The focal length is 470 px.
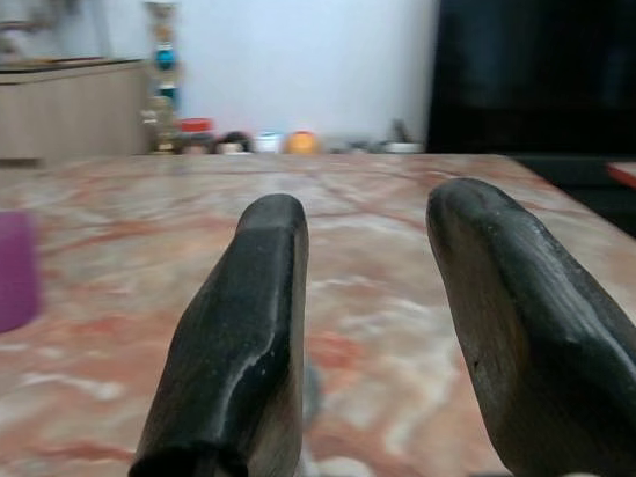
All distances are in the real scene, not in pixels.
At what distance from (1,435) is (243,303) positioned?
10.55 inches

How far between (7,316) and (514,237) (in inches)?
15.31

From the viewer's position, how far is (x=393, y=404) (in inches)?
10.47

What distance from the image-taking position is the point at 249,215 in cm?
8.8

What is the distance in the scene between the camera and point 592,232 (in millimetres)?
488

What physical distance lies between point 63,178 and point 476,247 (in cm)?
81.9

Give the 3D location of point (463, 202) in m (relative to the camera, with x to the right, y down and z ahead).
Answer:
(0.027, -0.007, 0.086)

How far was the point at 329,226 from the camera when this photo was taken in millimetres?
499

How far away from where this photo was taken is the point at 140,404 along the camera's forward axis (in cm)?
27.0

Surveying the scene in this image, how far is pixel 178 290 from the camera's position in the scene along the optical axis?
386 millimetres

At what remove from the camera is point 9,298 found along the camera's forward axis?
1.160 feet

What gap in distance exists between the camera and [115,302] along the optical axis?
37.1cm

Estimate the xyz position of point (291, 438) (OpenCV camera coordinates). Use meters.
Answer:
(-0.004, 0.029, 0.068)

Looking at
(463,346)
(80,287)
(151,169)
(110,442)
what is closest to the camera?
(463,346)

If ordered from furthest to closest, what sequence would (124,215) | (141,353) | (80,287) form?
(124,215)
(80,287)
(141,353)

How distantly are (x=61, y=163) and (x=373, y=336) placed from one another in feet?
2.298

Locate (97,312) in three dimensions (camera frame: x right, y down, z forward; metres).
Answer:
(-0.171, 0.057, 0.360)

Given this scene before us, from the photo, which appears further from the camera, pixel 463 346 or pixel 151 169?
pixel 151 169

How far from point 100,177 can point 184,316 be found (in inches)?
30.36

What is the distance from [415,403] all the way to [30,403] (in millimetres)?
224

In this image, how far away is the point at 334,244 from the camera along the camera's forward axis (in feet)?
1.500

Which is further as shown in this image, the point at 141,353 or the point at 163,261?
the point at 163,261

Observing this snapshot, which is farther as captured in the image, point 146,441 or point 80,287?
point 80,287
